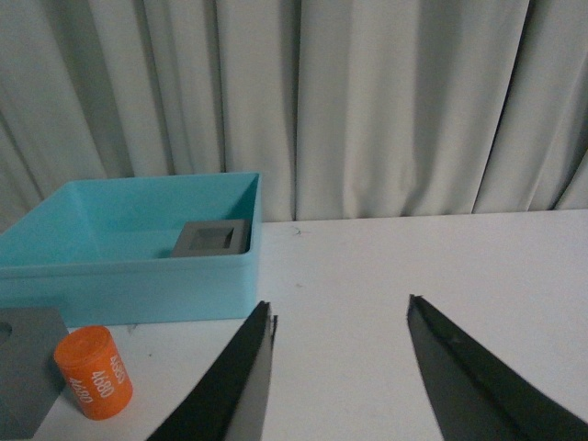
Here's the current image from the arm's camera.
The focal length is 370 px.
In the wrist camera view, aligning the jaws with the orange cylinder takes a move of 7.3 inches left and 7.2 inches down.
Projected onto the approach axis, the distance from the fingertips to the orange cylinder comes to 5.4 inches.
